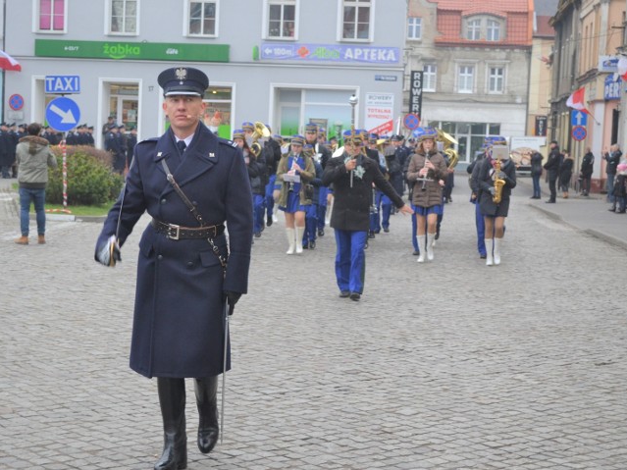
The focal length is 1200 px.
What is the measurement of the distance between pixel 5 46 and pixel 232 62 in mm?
8999

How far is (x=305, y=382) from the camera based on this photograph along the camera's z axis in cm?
832

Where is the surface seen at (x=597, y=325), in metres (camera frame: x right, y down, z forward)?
(2.77, 0.88, 11.72)

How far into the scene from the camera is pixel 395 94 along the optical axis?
44.9 m

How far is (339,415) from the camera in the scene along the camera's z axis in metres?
7.31

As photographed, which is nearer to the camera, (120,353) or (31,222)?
(120,353)

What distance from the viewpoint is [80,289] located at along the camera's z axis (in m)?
13.1

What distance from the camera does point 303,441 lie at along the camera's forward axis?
21.7ft

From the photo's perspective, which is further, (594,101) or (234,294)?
(594,101)

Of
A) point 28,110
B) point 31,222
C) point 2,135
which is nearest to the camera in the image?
point 31,222

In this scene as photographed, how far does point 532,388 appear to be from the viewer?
8.40m

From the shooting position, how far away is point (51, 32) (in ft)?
153

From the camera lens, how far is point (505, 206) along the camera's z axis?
18.1 meters

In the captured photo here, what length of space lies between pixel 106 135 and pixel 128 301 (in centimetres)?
3138

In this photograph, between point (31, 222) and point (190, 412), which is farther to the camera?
point (31, 222)

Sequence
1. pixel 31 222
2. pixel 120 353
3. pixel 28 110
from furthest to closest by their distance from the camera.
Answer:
1. pixel 28 110
2. pixel 31 222
3. pixel 120 353

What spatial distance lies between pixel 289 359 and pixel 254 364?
14.4 inches

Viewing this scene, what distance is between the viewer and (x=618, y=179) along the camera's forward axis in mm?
33553

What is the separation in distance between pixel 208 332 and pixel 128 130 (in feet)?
134

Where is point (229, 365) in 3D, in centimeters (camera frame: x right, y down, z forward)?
(-44, 68, 626)

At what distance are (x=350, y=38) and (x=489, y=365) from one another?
36905 millimetres

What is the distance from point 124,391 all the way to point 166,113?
91.2 inches

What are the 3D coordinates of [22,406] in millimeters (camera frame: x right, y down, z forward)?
(-1765, 1040, 7231)
